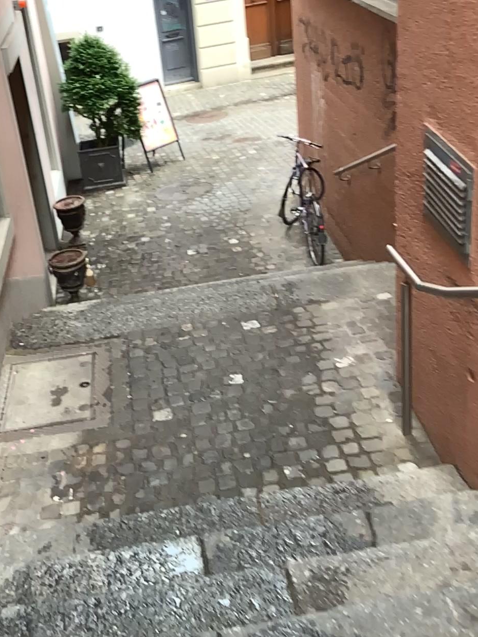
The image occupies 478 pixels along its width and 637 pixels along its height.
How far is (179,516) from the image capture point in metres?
3.31

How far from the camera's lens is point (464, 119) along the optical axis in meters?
2.77

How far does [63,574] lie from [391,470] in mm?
1428

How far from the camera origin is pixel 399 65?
3403 mm

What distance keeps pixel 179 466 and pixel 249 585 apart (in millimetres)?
1251

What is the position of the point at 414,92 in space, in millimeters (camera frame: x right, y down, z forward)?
(687, -883, 3207)

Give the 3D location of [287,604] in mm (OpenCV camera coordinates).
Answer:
(133, 799, 2405)

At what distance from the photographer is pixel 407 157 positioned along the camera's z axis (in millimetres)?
3318

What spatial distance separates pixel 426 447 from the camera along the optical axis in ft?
12.3

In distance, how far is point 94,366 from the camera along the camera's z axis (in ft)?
15.7

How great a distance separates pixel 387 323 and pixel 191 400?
1.22 meters

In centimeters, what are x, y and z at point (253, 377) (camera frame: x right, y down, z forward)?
(7, 32, 449)

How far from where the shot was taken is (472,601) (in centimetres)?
234

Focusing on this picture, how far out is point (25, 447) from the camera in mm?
4037

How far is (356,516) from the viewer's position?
3026 millimetres
